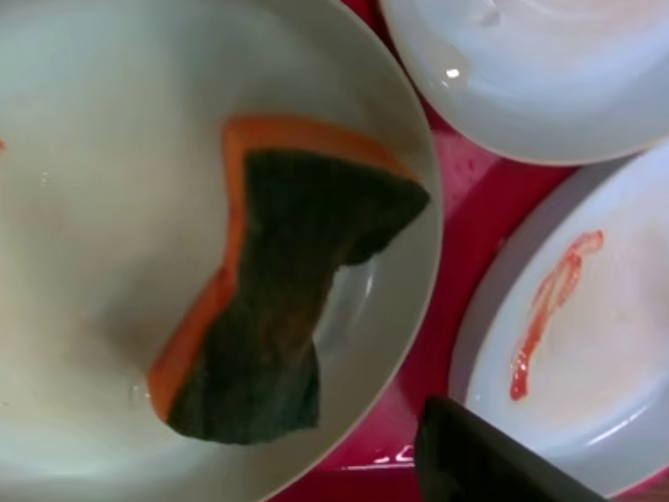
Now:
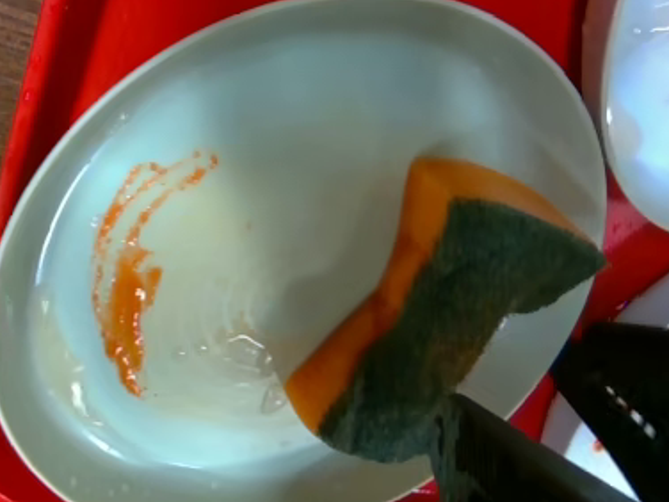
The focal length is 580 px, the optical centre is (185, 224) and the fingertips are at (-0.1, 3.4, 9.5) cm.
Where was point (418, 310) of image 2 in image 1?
[248, 277]
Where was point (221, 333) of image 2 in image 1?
[62, 330]
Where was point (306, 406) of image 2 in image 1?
[159, 396]
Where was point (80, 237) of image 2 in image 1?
out of view
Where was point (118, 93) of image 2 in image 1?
out of view
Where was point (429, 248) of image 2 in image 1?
[243, 209]
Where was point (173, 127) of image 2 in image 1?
out of view
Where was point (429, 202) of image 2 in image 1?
[233, 160]
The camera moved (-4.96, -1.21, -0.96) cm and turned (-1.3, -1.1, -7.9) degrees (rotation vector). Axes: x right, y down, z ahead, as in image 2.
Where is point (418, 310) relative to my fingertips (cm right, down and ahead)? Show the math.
Match in image 1: (248, 277)
Lens distortion: small
With the camera's turn undone = (248, 277) rotated by (1.3, 1.1, 7.9) degrees = (252, 273)
Disparity in x = 252 - 418 = -166 px
Pixels from centre = 252 - 185 = 67 px
Depth = (focal length · move right - pixels from centre · move ahead) / disparity = (580 · (-4.96) - 67 · (-0.96)) / (-166) = (-2876.8 - (-64.32)) / (-166) = -2812.48 / (-166) = 16.9 cm
Right of the camera = (x - centre x) · depth / focal length = (418 - 185) · 16.9 / 580 = 6.8 cm
Down from the camera = (y - centre y) · depth / focal length = (310 - 224) · 16.9 / 580 = 2.5 cm
From the fingertips = (right, down, depth) - fingertips = (6.8, 2.5, 16.9) - (-0.1, 3.4, 9.5) = (6.9, -0.9, 7.4) cm
Between the fingers? no
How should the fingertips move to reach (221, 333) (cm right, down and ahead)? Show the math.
Match in image 1: (62, 330)
Lens distortion: small
With the camera's turn undone = (62, 330) rotated by (1.3, 1.1, 7.9) degrees = (62, 299)
Disparity in x = 62 - 221 = -159 px
Pixels from centre = 62 - 185 = -123 px
Depth = (focal length · move right - pixels from centre · move ahead) / disparity = (580 · (-4.96) - (-123) · (-0.96)) / (-159) = (-2876.8 - 118.08) / (-159) = -2994.88 / (-159) = 18.8 cm
Right of the camera = (x - centre x) · depth / focal length = (221 - 185) · 18.8 / 580 = 1.2 cm
Down from the camera = (y - centre y) · depth / focal length = (333 - 224) · 18.8 / 580 = 3.5 cm
From the fingertips = (right, down, depth) - fingertips = (1.2, 3.5, 18.8) - (-0.1, 3.4, 9.5) = (1.3, 0.1, 9.3) cm
Between the fingers? no
